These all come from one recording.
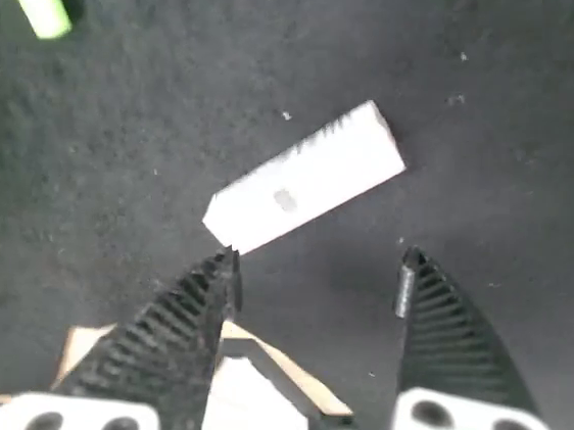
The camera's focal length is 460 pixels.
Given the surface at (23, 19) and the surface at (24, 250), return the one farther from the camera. surface at (24, 250)
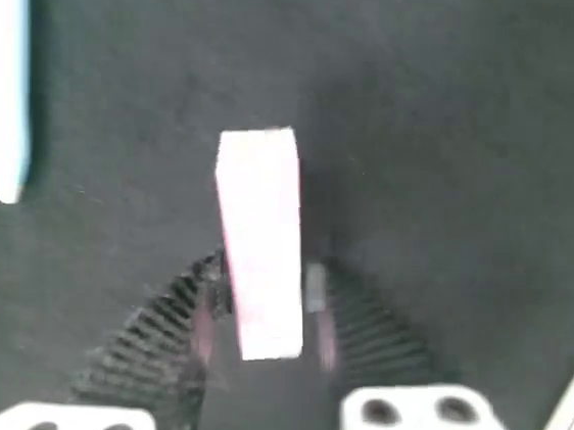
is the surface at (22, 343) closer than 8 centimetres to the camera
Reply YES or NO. NO
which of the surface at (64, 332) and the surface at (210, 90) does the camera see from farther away surface at (64, 332)
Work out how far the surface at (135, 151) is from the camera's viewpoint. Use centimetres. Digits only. 13.9
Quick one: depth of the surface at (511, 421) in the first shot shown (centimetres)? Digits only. 7.4
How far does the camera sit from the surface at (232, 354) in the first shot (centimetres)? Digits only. 18.8
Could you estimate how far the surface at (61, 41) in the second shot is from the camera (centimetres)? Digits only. 12.6
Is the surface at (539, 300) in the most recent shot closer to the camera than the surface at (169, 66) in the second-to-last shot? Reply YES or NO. NO
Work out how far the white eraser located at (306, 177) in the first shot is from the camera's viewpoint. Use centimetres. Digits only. 13.2
